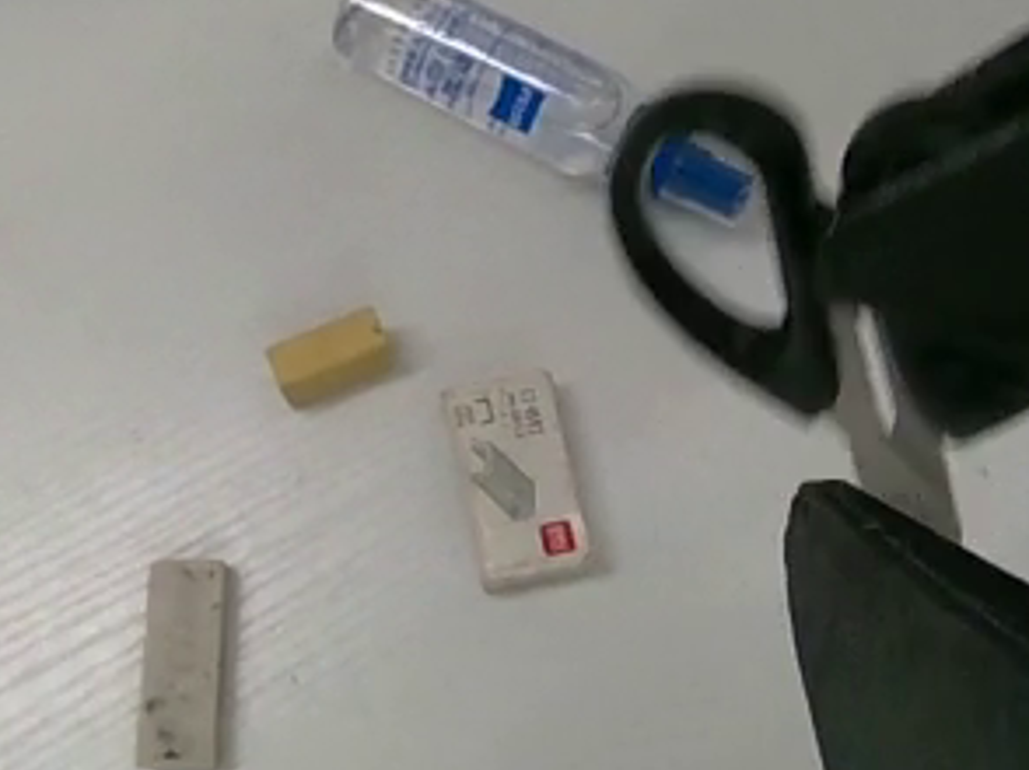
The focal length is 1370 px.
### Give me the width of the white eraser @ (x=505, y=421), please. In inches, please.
1.1 inches.

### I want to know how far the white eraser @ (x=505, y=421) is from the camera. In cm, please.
36.4 centimeters.

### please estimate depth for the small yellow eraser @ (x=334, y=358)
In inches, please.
14.4 inches.

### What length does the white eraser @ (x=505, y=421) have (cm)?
5.6 centimeters.

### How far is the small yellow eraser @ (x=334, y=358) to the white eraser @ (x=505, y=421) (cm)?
4.9 centimeters.

